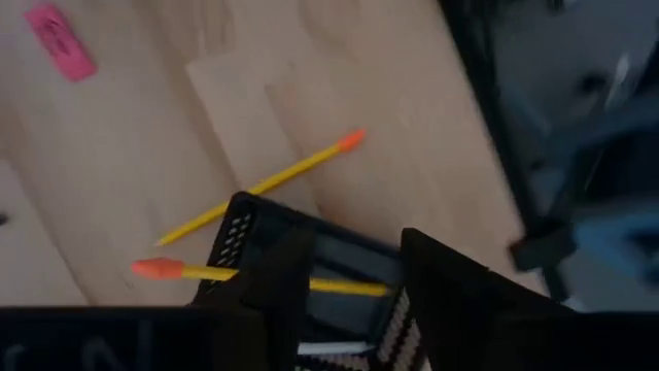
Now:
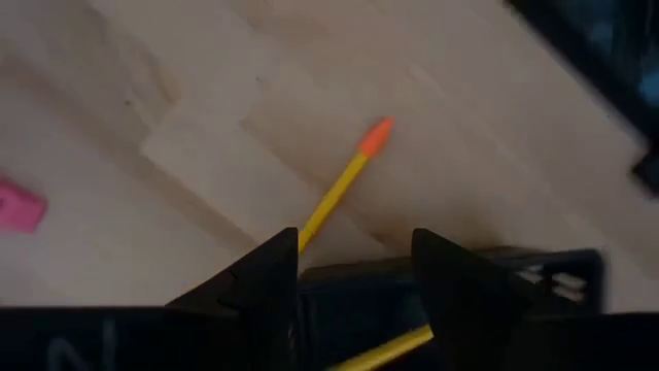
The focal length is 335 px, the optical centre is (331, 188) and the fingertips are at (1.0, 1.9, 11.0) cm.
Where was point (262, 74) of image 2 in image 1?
[295, 61]
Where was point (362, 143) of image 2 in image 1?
[339, 141]
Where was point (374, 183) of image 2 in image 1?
[334, 169]
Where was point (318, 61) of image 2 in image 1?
[337, 72]
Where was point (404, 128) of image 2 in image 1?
[371, 142]
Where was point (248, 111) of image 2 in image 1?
[274, 80]
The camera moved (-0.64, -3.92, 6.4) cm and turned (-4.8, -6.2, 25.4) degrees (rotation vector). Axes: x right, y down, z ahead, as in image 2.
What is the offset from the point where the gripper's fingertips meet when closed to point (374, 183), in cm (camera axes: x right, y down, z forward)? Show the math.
Same point in image 1: (334, 169)
Lens distortion: small
Corrected for the turn = (334, 169) rotated by (4.8, 6.2, -25.4) degrees = (355, 134)
Shift in y = 134 - 183 = -49 px
Pixels from centre = 134 - 188 = -54 px
Depth = (focal length * move down - pixels from centre * move ahead) / shift = (335 * (-3.92) - (-54) * 6.4) / (-49) = (-1313.2 - (-345.6)) / (-49) = -967.6 / (-49) = 19.7 cm
Right of the camera = (x - centre x) * depth / focal length = (374 - 331) * 19.7 / 335 = 2.5 cm
Down from the camera = (y - centre y) * depth / focal length = (183 - 188) * 19.7 / 335 = -0.3 cm
From the fingertips = (right, down, depth) - fingertips = (2.5, -0.3, 19.7) - (1.0, 1.9, 11.0) = (1.5, -2.2, 8.7) cm
Between the fingers? no
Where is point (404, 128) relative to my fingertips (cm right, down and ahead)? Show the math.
Same point in image 1: (371, 142)
Lens distortion: small
Corrected for the turn = (371, 142) rotated by (4.8, 6.2, -25.4) degrees = (377, 92)
Shift in y = 92 - 128 = -36 px
Pixels from centre = 92 - 188 = -96 px
Depth = (focal length * move down - pixels from centre * move ahead) / shift = (335 * (-3.92) - (-96) * 6.4) / (-36) = (-1313.2 - (-614.4)) / (-36) = -698.8 / (-36) = 19.4 cm
Right of the camera = (x - centre x) * depth / focal length = (404 - 331) * 19.4 / 335 = 4.2 cm
Down from the camera = (y - centre y) * depth / focal length = (128 - 188) * 19.4 / 335 = -3.5 cm
From the fingertips = (right, down, depth) - fingertips = (4.2, -3.5, 19.4) - (1.0, 1.9, 11.0) = (3.2, -5.4, 8.4) cm
Between the fingers? no
